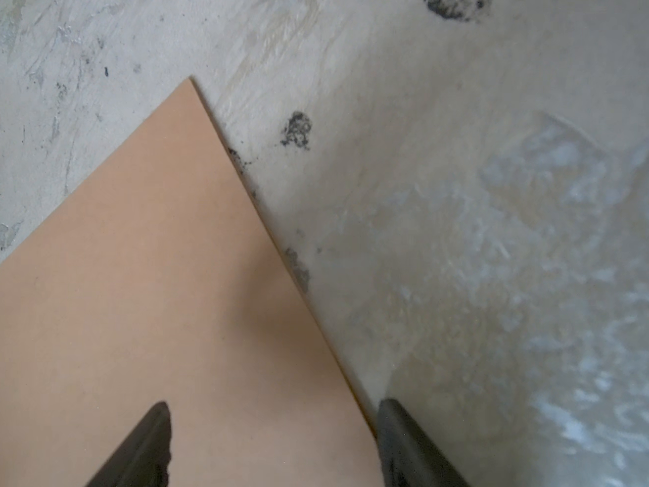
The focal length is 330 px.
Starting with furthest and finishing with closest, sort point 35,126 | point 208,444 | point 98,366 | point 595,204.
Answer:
point 35,126 > point 98,366 > point 208,444 > point 595,204

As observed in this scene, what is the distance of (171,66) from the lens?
0.135 metres

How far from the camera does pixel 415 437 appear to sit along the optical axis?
8.4cm

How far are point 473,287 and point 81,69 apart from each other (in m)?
0.199

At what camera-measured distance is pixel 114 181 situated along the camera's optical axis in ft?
0.467

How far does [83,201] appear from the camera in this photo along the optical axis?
0.488 feet

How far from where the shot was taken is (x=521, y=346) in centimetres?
9.5

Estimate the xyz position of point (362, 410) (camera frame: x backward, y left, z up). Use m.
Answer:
(-0.107, -0.011, -0.047)

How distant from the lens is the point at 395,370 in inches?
4.09

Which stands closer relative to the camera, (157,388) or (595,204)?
(595,204)

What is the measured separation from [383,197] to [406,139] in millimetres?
17

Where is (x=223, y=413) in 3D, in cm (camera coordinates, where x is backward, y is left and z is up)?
(-12.0, 3.7, -5.8)

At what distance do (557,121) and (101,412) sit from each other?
0.195 m

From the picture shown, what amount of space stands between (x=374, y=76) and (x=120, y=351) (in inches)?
5.70

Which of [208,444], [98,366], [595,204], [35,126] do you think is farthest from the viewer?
[35,126]

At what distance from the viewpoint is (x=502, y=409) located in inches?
3.77

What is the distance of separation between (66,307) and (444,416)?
0.171 meters

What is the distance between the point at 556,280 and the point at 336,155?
66 millimetres

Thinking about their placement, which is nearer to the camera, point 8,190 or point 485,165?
point 485,165

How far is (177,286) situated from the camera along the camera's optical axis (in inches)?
5.07

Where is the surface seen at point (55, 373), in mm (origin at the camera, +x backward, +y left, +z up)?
(-151, 136, -62)

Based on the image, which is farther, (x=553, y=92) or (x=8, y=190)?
(x=8, y=190)

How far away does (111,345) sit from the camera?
0.140 metres
